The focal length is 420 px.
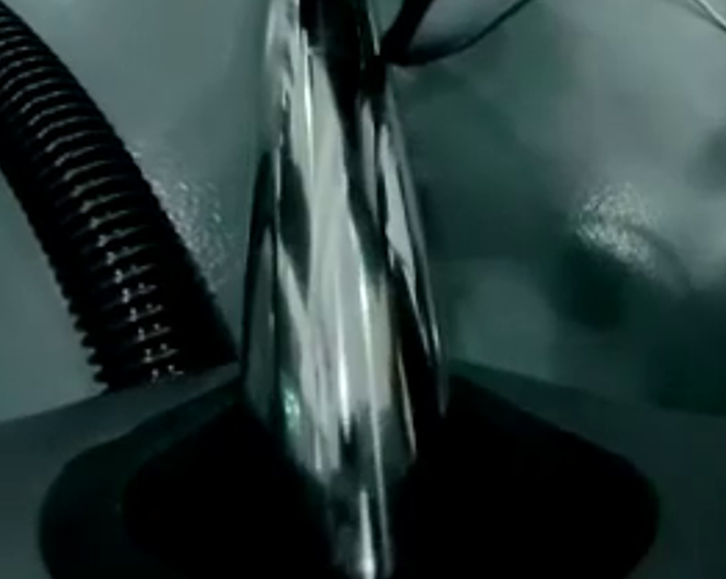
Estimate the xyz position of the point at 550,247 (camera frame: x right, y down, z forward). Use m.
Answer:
(0.094, -0.017, 0.203)

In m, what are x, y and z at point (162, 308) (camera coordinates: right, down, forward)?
(-0.060, 0.008, 0.122)

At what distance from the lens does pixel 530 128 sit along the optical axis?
0.215 meters

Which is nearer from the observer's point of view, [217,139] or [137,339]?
[137,339]

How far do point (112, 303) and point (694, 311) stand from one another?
0.968 feet

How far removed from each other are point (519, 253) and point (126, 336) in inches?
6.64

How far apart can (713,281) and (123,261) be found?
323 mm

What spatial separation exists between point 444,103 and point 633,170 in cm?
13.4

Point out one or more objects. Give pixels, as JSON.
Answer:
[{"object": "wand", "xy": [333, 289]}]

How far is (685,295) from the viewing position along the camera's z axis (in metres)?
0.227

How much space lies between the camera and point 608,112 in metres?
0.240

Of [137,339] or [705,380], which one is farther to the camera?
[705,380]

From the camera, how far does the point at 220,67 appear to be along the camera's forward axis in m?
0.168

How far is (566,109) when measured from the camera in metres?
0.228

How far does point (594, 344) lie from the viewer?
20.2cm

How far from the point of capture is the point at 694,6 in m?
0.356

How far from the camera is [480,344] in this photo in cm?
18.5

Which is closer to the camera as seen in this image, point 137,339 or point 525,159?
point 137,339
